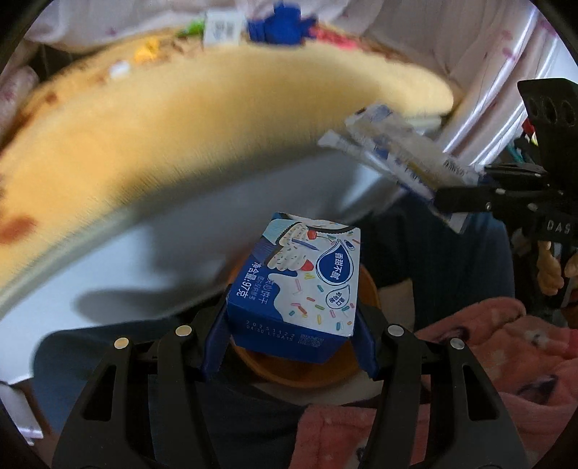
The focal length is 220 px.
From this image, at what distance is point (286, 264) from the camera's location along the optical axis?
98 millimetres

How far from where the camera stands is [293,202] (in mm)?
325

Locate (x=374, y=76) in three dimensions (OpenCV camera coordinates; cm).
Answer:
(9.7, -18.4, 19.6)

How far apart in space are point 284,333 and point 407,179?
0.122 m

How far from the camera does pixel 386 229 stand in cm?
37.8

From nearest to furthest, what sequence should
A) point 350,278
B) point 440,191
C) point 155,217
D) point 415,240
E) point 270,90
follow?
point 350,278 < point 440,191 < point 270,90 < point 155,217 < point 415,240

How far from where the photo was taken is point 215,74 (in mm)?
130

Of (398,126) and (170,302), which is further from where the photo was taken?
(170,302)

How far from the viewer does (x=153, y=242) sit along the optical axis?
20.1 cm

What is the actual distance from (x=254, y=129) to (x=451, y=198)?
142mm

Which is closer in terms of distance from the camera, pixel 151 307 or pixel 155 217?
pixel 155 217

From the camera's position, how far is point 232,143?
142 millimetres

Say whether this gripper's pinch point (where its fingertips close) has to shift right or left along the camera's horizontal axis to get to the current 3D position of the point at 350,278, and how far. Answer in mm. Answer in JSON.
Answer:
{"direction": "right", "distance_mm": 27}

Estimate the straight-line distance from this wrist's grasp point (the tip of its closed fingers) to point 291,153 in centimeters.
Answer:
12.5

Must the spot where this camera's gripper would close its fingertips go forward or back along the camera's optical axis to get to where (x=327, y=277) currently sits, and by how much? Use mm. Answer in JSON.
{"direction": "back", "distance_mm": 35}

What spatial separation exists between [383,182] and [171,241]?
472mm

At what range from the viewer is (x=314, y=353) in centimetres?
8.9

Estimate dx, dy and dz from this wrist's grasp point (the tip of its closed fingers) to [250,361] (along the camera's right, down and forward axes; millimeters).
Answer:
(-51, 130, 121)

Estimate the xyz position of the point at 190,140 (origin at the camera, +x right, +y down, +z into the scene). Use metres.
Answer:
(-0.064, -0.060, 0.123)

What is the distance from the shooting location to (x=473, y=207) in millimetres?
103

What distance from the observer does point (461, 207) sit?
0.360 feet

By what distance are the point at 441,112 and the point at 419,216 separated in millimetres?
205

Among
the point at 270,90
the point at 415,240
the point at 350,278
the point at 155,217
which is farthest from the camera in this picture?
the point at 415,240

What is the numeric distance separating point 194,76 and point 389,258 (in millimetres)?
392

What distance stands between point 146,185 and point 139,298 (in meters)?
0.261

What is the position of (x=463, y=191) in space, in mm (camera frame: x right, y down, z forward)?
(108, -27, 105)
